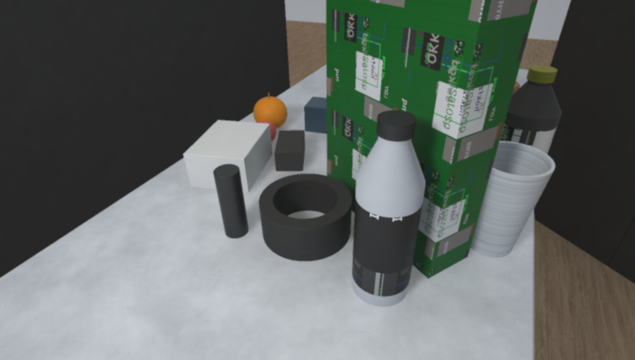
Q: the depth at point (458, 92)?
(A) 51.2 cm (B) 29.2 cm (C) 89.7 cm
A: B
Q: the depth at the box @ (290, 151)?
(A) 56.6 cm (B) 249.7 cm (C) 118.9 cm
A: A
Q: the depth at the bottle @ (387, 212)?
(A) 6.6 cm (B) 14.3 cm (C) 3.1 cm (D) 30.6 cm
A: D
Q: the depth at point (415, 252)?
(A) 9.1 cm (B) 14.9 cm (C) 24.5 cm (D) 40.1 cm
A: D
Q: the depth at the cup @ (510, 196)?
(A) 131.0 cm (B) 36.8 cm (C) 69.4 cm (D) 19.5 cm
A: B
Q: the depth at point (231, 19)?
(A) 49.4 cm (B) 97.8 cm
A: B
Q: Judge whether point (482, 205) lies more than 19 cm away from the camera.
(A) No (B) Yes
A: B
